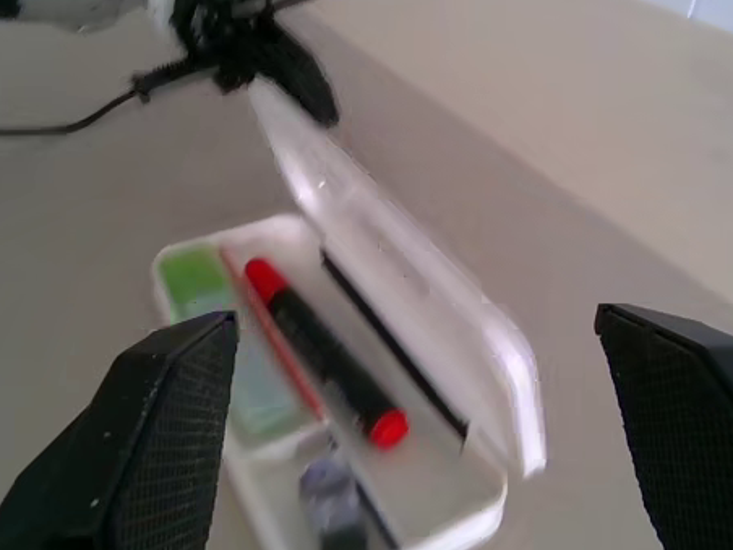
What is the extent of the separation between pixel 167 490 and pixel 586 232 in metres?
0.354

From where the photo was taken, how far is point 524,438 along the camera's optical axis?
0.714ft

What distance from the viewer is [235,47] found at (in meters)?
0.320

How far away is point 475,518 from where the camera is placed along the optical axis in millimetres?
227

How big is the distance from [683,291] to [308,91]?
0.224m

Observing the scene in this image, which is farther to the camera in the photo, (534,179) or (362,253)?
(534,179)

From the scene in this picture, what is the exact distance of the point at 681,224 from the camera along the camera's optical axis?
39.4cm

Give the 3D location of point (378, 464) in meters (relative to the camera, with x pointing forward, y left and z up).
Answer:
(0.250, -0.005, -0.074)

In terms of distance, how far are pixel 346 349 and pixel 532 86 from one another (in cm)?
36.4

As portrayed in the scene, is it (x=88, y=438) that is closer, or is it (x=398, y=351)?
(x=88, y=438)

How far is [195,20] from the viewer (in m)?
0.314

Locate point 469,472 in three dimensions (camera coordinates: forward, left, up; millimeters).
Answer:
(247, -40, -77)

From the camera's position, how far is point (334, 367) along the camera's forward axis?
10.60 inches

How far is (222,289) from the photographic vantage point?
0.320 meters

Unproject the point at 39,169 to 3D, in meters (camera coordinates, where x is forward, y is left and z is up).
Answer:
(0.407, 0.208, 0.067)

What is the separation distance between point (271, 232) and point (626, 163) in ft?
0.865

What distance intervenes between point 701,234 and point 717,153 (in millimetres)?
119

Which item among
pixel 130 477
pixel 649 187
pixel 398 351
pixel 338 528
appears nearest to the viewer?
pixel 130 477

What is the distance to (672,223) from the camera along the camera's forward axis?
39.6 cm

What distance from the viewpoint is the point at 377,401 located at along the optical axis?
0.253 meters

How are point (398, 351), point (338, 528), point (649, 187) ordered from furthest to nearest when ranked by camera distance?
1. point (649, 187)
2. point (398, 351)
3. point (338, 528)

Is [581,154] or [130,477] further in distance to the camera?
[581,154]

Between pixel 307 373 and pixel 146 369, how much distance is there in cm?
20.9
